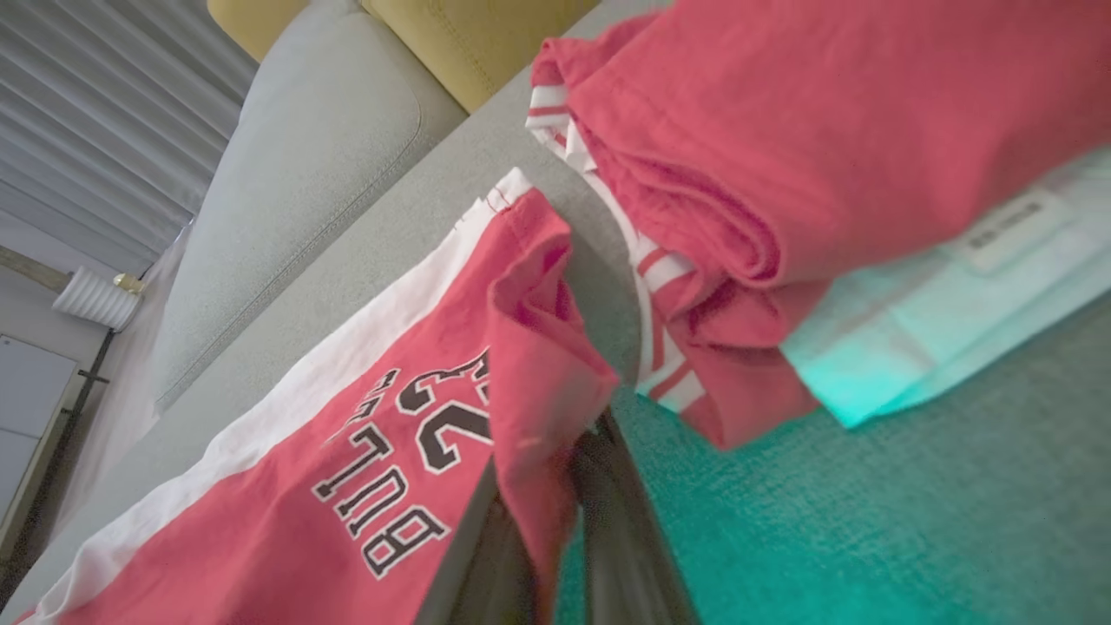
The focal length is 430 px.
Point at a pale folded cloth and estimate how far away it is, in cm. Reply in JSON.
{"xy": [954, 304], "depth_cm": 8.6}
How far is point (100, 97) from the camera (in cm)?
249.4
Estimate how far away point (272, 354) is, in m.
0.261
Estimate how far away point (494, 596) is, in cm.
5.7
